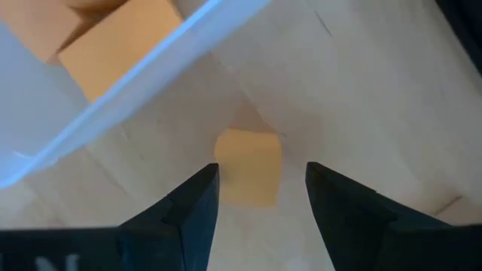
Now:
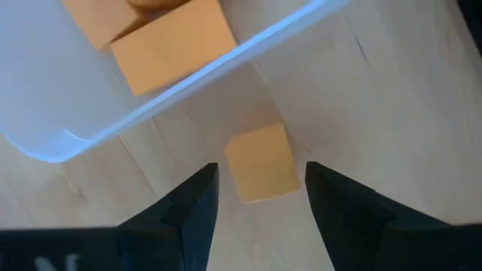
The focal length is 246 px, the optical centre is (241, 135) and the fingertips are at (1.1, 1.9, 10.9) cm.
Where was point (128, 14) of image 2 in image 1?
[71, 18]
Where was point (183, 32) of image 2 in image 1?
[132, 29]
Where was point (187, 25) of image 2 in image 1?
[135, 20]
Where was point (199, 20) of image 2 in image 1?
[147, 14]
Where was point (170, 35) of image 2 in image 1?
[119, 34]
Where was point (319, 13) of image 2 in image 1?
out of view
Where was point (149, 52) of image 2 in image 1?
[100, 55]
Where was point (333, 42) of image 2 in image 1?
[294, 21]
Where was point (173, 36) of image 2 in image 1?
[123, 34]
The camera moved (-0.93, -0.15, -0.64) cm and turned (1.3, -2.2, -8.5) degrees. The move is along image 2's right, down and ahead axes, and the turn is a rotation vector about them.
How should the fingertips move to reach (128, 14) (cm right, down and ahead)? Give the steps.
Same point in image 1: (71, 18)
Lens distortion: small
Without the rotation = (71, 18) rotated by (-1.3, 2.2, 8.5) degrees = (104, 5)
Parallax in x = 104 - 128 = -24 px
Pixels from centre = 104 - 241 = -137 px
Depth = (focal length * move right - pixels from centre * move ahead) / parallax = (246 * (-0.93) - (-137) * (-0.64)) / (-24) = (-228.78 - 87.68) / (-24) = -316.46 / (-24) = 13.2 cm
Right of the camera = (x - centre x) * depth / focal length = (128 - 241) * 13.2 / 246 = -6.1 cm
Down from the camera = (y - centre y) * depth / focal length = (14 - 135) * 13.2 / 246 = -6.5 cm
From the fingertips = (right, down, depth) - fingertips = (-6.1, -6.5, 13.2) - (1.1, 1.9, 10.9) = (-7.2, -8.4, 2.3) cm
Between the fingers? no
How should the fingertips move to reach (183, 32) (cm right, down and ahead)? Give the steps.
Same point in image 1: (132, 29)
Lens distortion: small
Without the rotation = (132, 29) rotated by (-1.3, 2.2, 8.5) degrees = (160, 23)
Parallax in x = 160 - 183 = -23 px
Pixels from centre = 160 - 241 = -81 px
Depth = (focal length * move right - pixels from centre * move ahead) / parallax = (246 * (-0.93) - (-81) * (-0.64)) / (-23) = (-228.78 - 51.84) / (-23) = -280.62 / (-23) = 12.2 cm
Right of the camera = (x - centre x) * depth / focal length = (183 - 241) * 12.2 / 246 = -2.9 cm
Down from the camera = (y - centre y) * depth / focal length = (32 - 135) * 12.2 / 246 = -5.1 cm
From the fingertips = (right, down, depth) - fingertips = (-2.9, -5.1, 12.2) - (1.1, 1.9, 10.9) = (-4.0, -7.0, 1.3) cm
Between the fingers? no
